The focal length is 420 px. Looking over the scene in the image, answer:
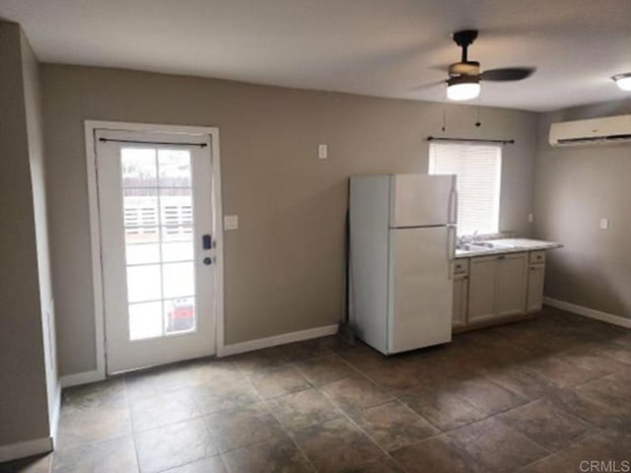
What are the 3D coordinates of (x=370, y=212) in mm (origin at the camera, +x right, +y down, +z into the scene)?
(502, -222, 3834)

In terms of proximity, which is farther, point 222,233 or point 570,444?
point 222,233

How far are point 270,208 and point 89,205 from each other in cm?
147

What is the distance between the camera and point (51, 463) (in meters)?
2.36

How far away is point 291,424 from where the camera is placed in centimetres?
273

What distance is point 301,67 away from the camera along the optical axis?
317 cm

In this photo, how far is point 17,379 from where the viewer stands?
2412mm

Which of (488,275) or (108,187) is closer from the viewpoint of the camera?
(108,187)

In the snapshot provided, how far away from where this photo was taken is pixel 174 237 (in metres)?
3.52

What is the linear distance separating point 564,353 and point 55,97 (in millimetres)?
4746

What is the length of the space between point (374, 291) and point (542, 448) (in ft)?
5.79

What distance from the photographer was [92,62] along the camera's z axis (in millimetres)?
3010

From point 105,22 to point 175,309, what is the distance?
7.41 feet

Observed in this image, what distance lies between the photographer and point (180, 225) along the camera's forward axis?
353 centimetres

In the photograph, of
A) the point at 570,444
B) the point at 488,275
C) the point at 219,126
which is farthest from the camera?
the point at 488,275

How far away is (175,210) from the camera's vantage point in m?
3.49

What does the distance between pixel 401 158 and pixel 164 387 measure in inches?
124

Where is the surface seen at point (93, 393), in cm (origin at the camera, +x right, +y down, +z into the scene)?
(-167, 118, 314)

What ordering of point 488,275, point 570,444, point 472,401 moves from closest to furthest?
point 570,444 < point 472,401 < point 488,275

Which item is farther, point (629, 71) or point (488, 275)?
point (488, 275)

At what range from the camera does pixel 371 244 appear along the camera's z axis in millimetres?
3844

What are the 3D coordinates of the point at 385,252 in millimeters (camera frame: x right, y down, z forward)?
(616, 142, 3650)

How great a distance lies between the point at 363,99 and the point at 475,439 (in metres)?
3.12
